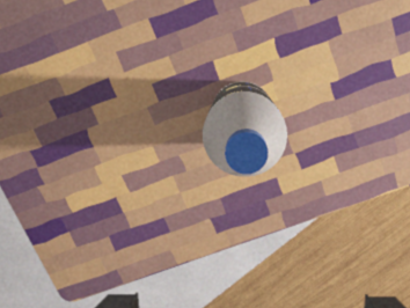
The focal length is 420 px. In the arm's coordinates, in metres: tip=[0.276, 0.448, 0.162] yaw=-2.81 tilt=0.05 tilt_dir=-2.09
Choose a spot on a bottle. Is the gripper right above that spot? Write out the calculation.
Bottle: at (244, 141)
Where the gripper would land: (242, 150)
Gap right in the image ~ 0.002 m
Gap up in the image ~ 0.006 m
Image right, in the arm's axes = (cos(yaw), sin(yaw)) = (cos(-2.81), sin(-2.81)) = (-0.946, -0.326)
Image up, in the arm's axes = (-sin(yaw), cos(yaw)) = (0.326, -0.946)
Move = gap right * image right + gap up * image up = 0.002 * (-0.946, -0.326) + 0.006 * (0.326, -0.946) = (0.000, -0.006) m
New position = tip + move = (0.276, 0.448) + (0.000, -0.006) = (0.276, 0.442) m
Distance to move = sqrt(0.000**2 + (-0.006)**2) = 0.006 m
Lined up (within 0.02 m)? 0.006 < 0.02, so yes
